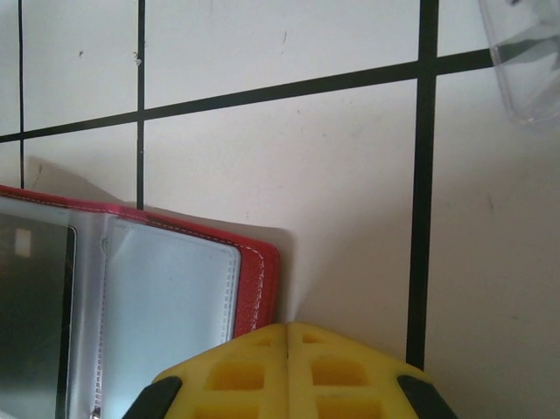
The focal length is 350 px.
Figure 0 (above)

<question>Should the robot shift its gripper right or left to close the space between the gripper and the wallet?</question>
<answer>left</answer>
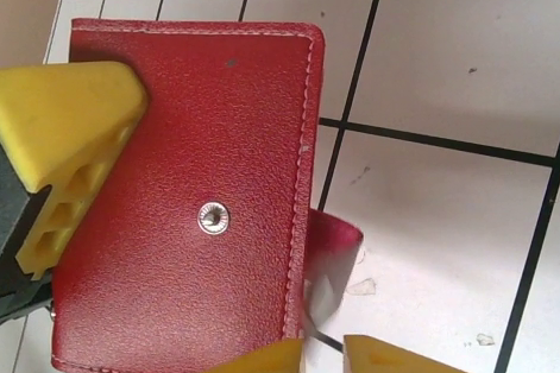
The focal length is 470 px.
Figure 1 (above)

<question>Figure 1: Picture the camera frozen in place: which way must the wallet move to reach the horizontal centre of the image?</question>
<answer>right</answer>
